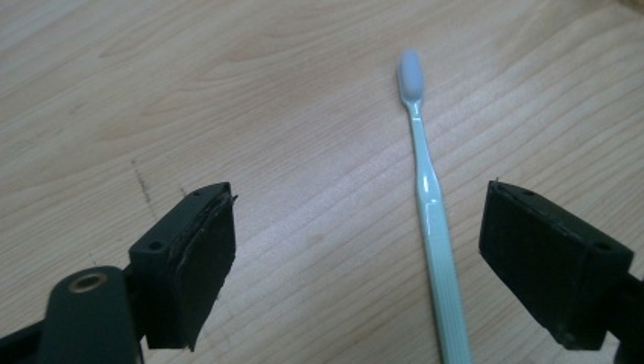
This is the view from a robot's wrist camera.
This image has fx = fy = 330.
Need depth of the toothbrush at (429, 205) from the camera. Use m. Maybe 0.172 m.
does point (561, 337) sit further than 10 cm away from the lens No.
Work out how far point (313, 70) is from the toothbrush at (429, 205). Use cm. 10.4 cm
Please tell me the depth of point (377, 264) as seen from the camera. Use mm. It's roughly 171 mm from the lens.
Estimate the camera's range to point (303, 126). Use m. Close to 0.192 m.
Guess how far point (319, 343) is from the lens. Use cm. It's roughly 16.6 cm from the lens.
